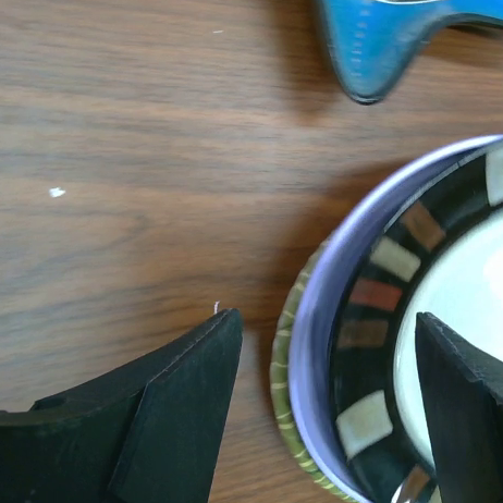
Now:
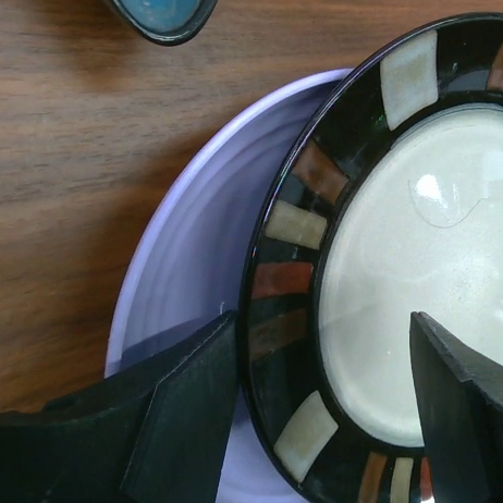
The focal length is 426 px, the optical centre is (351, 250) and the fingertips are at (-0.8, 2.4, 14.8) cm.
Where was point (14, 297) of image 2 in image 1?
[230, 254]
